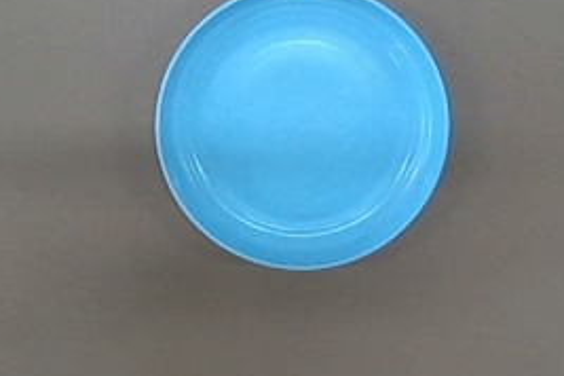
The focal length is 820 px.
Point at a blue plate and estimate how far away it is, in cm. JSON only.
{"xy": [301, 127], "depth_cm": 57.0}
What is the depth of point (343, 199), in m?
0.58
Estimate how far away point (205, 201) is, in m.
0.57
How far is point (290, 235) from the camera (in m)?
0.58
